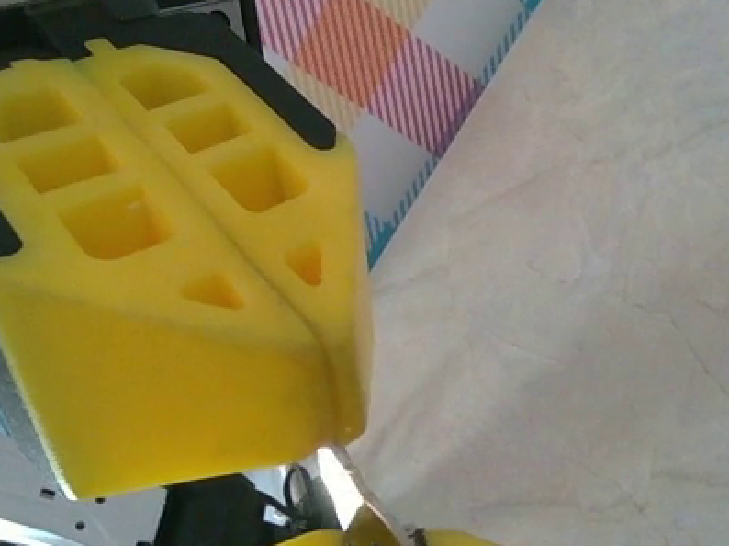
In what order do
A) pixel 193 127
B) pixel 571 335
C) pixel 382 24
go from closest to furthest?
pixel 193 127, pixel 571 335, pixel 382 24

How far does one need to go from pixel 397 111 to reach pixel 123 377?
0.687m

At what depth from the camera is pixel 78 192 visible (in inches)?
3.31

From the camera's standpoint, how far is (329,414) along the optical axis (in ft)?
0.260

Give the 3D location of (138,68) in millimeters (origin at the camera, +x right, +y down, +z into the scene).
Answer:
(-32, -29, 103)

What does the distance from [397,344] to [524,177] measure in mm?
171

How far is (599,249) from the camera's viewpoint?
1.451ft

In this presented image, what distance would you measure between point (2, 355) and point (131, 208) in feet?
0.071

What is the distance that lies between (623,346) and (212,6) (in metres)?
0.311

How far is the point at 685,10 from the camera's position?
0.478m

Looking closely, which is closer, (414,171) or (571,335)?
(571,335)

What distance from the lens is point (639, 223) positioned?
42.2 centimetres

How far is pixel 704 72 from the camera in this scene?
436 millimetres

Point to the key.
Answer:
(358,499)

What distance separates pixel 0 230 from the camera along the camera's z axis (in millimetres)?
78

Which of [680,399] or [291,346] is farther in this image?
[680,399]

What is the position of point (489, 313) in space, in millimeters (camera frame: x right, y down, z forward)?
(89, 29, 513)

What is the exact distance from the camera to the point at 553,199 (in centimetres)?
51.0
